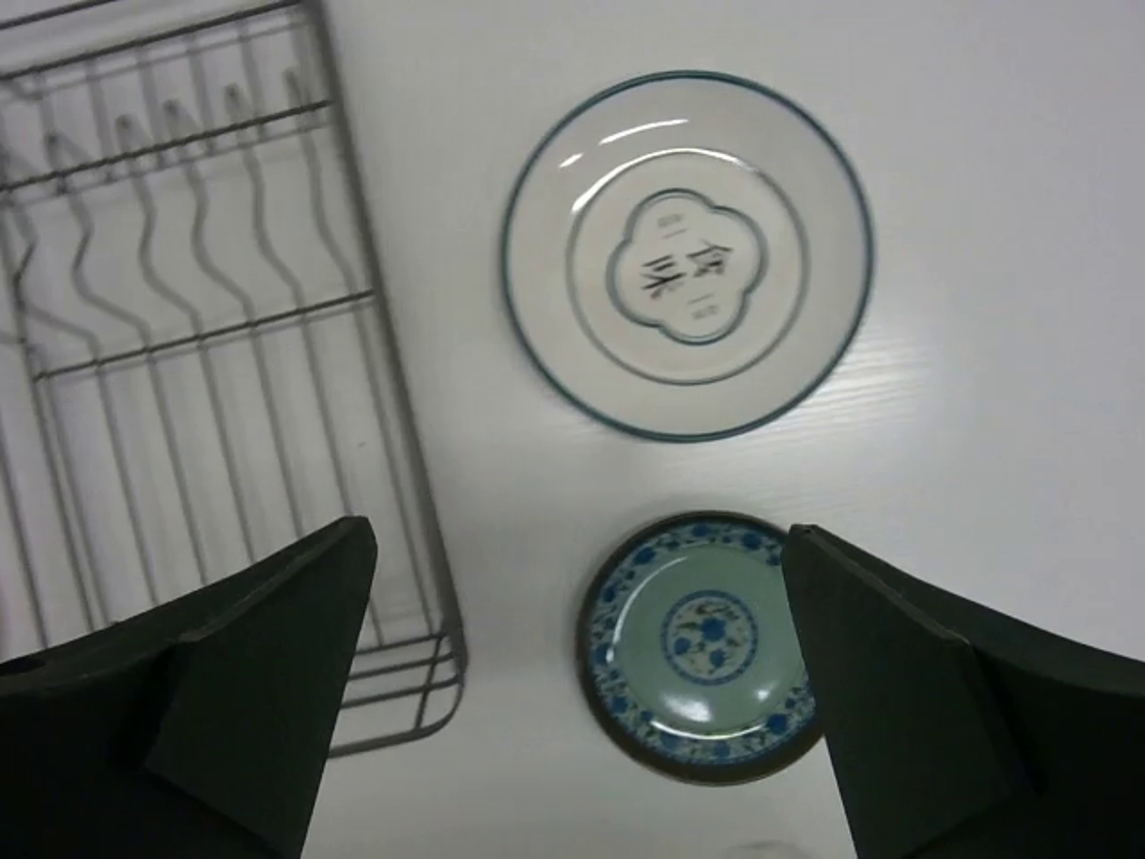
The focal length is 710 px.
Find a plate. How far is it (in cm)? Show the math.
Location: (686, 233)
Edge pixels: (501, 255), (872, 255)
Size in the image = 872 - 501 = 371 px
Physical size ≈ 20.6 cm
Depth = focal length × physical size / size in the image = 710 × 20.6 / 371 = 39.4 cm
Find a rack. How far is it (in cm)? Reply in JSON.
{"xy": [204, 398], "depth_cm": 40.6}
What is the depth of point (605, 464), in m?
0.398
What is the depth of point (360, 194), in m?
0.402
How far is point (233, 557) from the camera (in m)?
0.404
